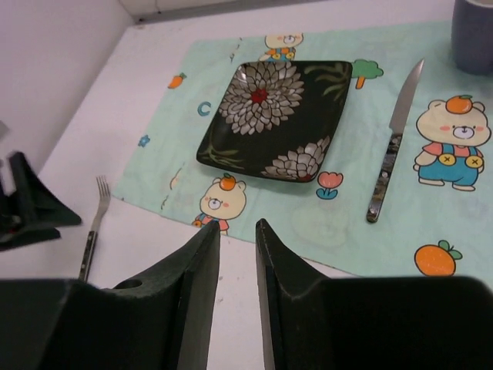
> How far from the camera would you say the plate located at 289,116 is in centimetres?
~43.8 centimetres
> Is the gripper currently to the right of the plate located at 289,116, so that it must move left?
No
